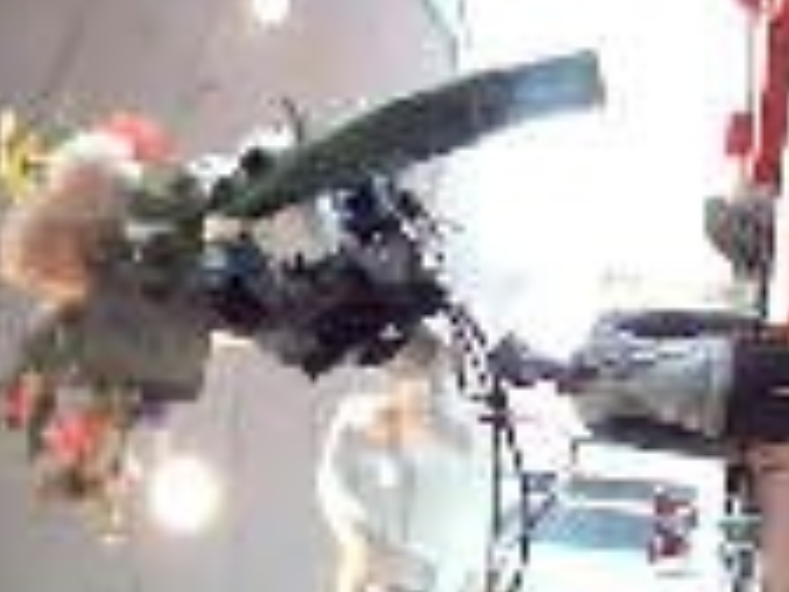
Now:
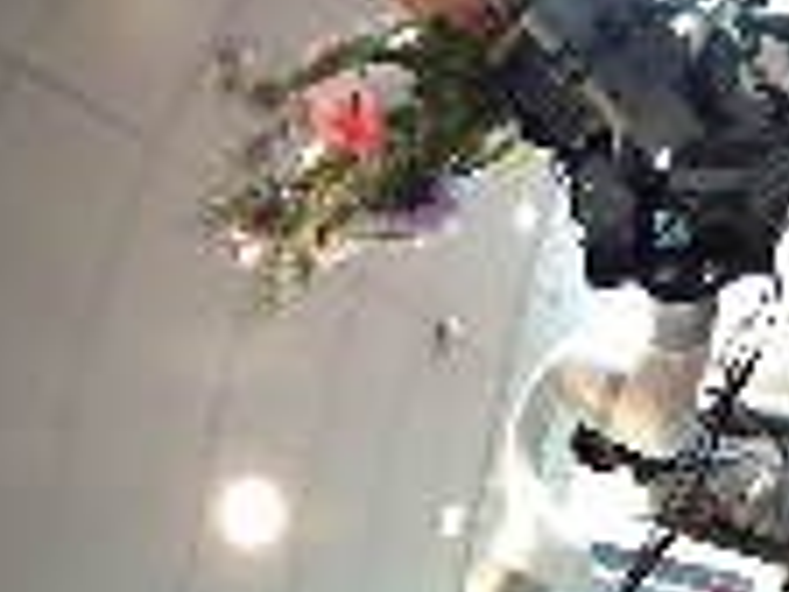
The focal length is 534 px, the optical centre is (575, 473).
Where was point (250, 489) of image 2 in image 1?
[179, 474]
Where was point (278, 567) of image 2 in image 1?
[219, 547]
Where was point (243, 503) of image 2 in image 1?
[174, 488]
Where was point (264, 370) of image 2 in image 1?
hidden
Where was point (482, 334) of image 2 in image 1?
hidden
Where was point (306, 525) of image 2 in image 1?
[240, 502]
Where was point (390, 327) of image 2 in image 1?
hidden
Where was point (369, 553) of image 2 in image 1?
[310, 515]
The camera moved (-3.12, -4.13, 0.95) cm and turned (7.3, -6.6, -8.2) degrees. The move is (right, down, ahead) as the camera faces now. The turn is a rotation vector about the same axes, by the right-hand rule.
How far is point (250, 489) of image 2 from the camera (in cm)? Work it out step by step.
Match in image 1: (179, 474)
Lens distortion: too large to triangulate
Depth by eye: about 200.5 cm
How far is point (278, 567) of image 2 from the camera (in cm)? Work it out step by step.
Match in image 1: (219, 547)
Lens distortion: too large to triangulate
Depth by eye: about 223.5 cm
